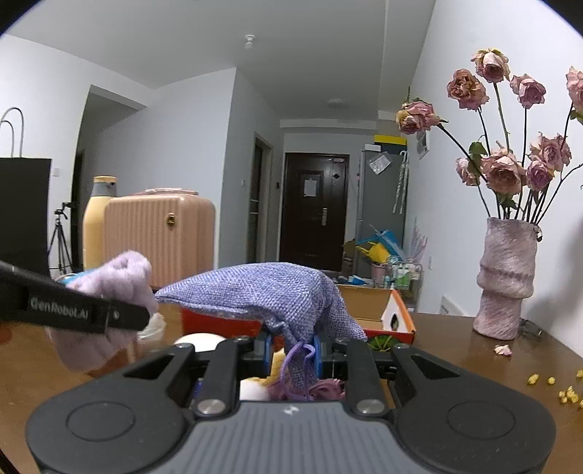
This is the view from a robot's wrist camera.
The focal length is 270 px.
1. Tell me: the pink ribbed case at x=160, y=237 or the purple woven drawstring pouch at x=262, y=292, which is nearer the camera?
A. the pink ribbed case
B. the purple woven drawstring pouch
B.
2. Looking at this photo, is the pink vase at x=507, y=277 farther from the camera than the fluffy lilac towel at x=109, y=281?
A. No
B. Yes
B.
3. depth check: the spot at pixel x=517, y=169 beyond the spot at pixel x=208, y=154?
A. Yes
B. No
B.
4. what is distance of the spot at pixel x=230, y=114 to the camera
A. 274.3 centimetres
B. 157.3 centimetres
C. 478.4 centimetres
A.
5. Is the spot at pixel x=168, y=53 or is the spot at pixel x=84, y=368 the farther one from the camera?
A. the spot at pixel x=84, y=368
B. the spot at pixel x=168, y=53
B.
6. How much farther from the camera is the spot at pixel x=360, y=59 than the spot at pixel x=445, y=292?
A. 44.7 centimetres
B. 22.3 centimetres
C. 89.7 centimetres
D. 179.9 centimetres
C.
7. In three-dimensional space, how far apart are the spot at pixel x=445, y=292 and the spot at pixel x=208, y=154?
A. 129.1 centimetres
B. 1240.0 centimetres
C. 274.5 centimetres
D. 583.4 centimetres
C.
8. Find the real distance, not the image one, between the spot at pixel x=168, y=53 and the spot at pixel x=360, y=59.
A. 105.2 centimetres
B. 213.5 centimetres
B.
